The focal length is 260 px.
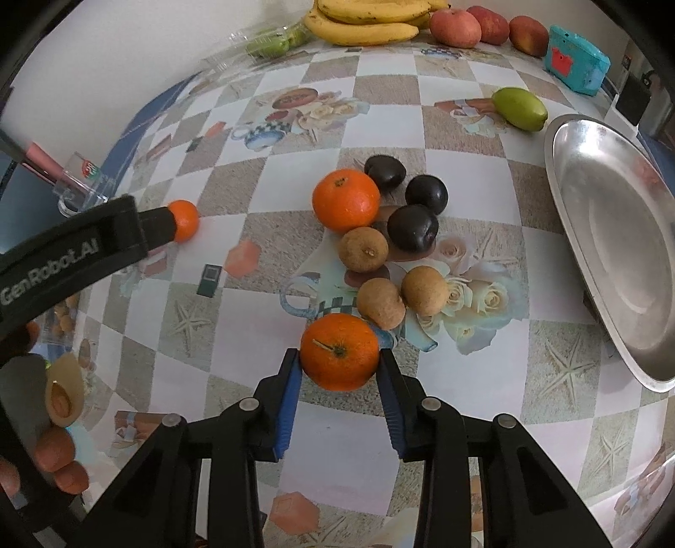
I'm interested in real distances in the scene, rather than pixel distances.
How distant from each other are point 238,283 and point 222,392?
7.6 cm

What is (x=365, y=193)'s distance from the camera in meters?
0.13

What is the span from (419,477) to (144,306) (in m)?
0.25

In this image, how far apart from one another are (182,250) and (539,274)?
10.61 inches

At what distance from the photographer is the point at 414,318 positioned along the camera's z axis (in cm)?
13.7

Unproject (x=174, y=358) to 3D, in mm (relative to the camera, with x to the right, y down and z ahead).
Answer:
(-126, 53, 168)

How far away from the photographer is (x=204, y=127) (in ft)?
0.82

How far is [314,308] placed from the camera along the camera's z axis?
0.15 meters

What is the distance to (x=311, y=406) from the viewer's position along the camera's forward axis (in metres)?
0.14

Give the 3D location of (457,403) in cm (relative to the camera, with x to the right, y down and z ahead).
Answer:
(6.4, 6.0, 11.8)

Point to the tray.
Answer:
(561,139)

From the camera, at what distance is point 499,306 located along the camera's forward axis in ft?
0.41

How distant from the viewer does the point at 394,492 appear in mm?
109

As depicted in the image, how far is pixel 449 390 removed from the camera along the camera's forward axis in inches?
4.77

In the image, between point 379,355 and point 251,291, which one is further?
point 251,291

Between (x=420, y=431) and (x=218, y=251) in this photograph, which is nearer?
(x=420, y=431)

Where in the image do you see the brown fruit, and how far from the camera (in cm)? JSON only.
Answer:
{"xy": [380, 303], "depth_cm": 12.2}

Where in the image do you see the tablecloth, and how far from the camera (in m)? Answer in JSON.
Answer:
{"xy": [464, 177], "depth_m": 0.152}

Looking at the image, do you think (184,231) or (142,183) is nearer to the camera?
(184,231)

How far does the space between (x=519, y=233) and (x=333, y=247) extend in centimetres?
12.2
